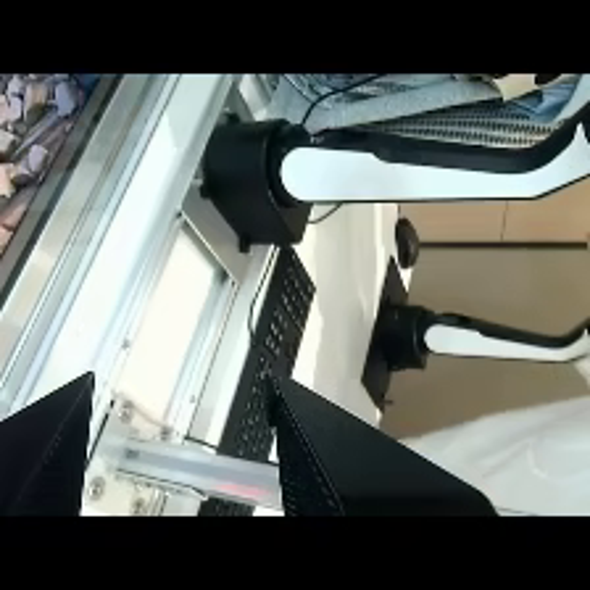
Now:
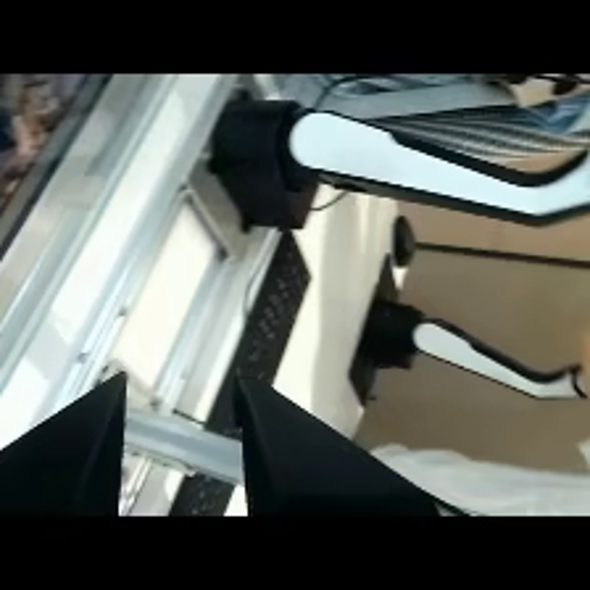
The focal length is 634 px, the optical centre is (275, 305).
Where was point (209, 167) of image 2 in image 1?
[202, 192]
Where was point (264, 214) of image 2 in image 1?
[261, 232]
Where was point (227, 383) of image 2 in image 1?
[238, 402]
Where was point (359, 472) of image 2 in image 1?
on the gripper
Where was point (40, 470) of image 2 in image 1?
on the gripper
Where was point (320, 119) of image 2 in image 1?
moved
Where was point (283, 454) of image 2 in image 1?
on the gripper
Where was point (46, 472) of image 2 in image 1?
on the gripper
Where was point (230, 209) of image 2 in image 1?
[227, 230]
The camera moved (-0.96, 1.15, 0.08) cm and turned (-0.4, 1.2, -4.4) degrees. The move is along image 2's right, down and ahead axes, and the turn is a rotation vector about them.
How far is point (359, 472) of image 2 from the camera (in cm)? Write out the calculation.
Same point in image 1: it moves with the camera, so can't triangulate
Depth by eye ~ 10.7 cm
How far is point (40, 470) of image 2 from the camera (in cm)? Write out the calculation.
Same point in image 1: it moves with the camera, so can't triangulate
Depth by eye ~ 10.8 cm
